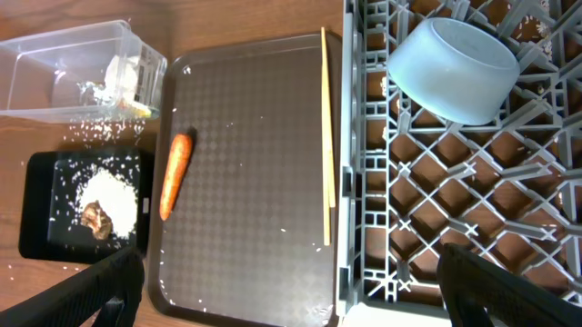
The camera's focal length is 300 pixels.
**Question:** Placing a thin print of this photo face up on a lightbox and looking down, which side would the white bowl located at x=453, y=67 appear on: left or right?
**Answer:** Right.

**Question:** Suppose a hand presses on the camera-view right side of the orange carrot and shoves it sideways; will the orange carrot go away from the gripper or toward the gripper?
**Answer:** Away from the gripper.

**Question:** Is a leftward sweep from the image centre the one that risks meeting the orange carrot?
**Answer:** Yes.

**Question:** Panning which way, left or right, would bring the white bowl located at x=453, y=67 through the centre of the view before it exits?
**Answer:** Right.

